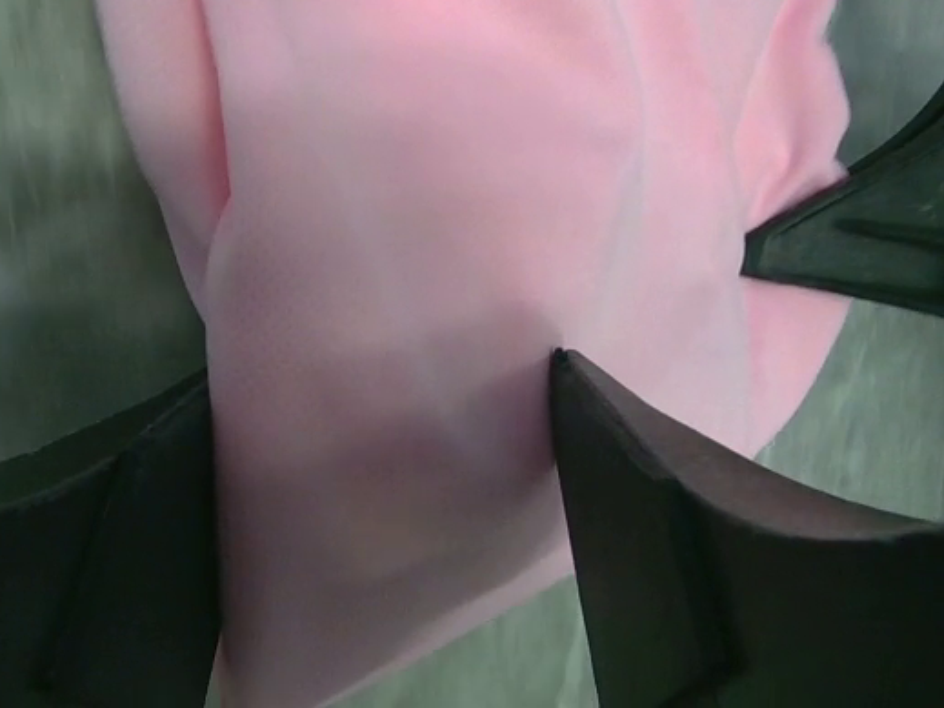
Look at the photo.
Forward distance along the tool axis, fingertips to the pink cloth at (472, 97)? A rough figure will do. Answer in a sentence.

The axial distance from the jaws to the pink cloth is 2 inches.

Is the target, the pink cloth, left or right of where the fingers are? Answer in a sentence.

The lateral correction needed for the pink cloth is to the right.

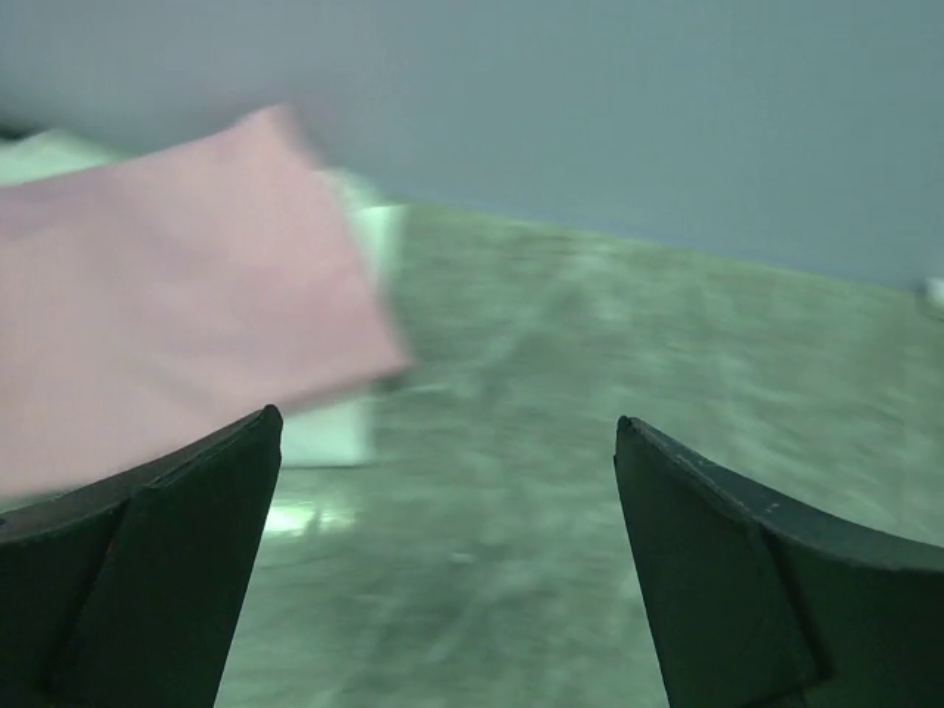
Forward distance along the tool axis, fingertips to the pink cloth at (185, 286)? A rough figure will do. Answer in a sentence.

The axial distance from the jaws to the pink cloth is 8 inches.

Is the target, the pink cloth, left or right of where the fingers are? Answer in a sentence.

The lateral correction needed for the pink cloth is to the left.

